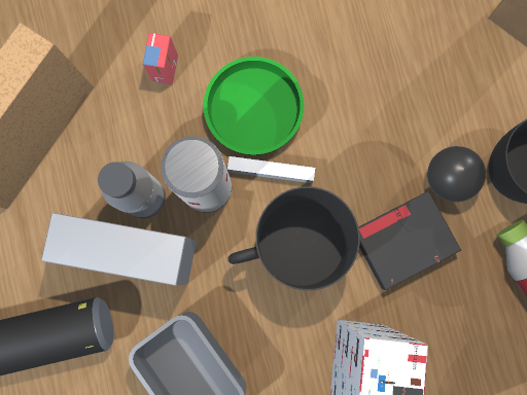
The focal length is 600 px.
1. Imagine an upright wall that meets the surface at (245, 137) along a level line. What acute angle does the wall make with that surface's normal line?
0 deg
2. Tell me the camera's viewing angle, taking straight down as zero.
7 deg
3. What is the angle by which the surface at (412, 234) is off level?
0 deg
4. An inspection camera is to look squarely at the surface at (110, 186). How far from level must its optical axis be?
90 deg
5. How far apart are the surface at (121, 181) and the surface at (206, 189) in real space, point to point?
74 millimeters
